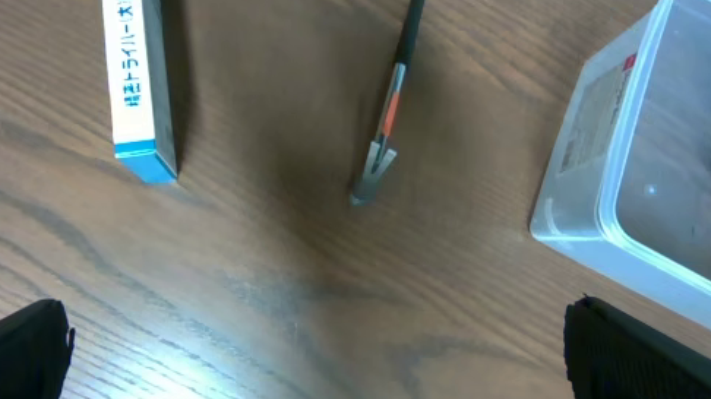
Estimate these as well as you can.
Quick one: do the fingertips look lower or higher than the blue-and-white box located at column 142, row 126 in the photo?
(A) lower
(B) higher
(A) lower
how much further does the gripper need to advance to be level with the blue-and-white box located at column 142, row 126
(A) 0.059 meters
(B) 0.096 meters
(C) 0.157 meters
(C) 0.157 meters
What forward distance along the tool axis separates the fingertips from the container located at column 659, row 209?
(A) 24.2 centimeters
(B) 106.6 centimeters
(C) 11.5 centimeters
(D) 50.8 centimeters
(A) 24.2 centimeters
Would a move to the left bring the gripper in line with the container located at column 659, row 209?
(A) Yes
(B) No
(B) No
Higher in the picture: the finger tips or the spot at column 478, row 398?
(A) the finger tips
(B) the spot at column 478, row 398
(A) the finger tips
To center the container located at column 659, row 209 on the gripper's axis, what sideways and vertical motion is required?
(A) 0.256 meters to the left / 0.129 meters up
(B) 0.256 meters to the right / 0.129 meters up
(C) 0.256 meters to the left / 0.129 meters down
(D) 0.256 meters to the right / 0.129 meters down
(D) 0.256 meters to the right / 0.129 meters down
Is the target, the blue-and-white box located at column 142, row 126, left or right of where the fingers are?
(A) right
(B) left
(B) left
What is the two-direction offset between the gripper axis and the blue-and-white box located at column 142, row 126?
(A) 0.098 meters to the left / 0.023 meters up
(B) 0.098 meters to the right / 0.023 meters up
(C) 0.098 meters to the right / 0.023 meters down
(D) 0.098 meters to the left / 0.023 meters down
(D) 0.098 meters to the left / 0.023 meters down
